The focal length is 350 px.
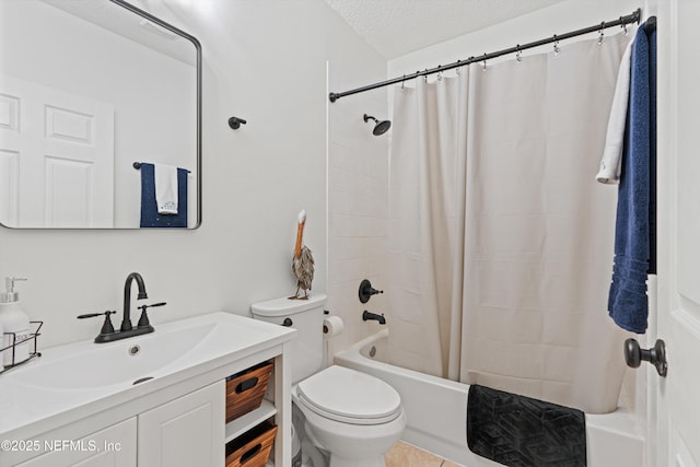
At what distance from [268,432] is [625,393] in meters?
1.66

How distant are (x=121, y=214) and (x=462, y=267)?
4.82 ft

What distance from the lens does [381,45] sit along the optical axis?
2434mm

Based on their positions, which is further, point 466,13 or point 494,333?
point 466,13

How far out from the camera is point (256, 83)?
1578 millimetres

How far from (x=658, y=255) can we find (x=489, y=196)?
41.5 inches

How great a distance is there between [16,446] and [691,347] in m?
1.05

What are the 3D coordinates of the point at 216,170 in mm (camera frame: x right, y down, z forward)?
(-546, -259, 1407)

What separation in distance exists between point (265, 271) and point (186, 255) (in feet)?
1.26

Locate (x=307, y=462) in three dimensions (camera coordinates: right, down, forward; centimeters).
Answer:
(-20, 110, 167)

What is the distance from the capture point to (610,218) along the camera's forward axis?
143cm

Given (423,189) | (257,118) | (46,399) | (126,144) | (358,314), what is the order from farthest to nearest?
(358,314)
(423,189)
(257,118)
(126,144)
(46,399)

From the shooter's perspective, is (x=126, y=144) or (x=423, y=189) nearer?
(x=126, y=144)

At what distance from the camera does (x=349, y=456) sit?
1.35 m

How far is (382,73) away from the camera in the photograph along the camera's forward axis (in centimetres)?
259

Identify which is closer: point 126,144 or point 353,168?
point 126,144

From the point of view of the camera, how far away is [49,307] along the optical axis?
968mm

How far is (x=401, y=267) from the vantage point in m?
1.94

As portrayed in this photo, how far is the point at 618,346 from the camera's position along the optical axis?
1.43m

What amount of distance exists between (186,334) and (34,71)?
34.3 inches

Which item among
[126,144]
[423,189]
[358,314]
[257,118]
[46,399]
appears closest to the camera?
[46,399]

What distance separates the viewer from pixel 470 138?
1696 mm

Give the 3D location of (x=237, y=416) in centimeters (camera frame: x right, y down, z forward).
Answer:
(-34, 56, 105)
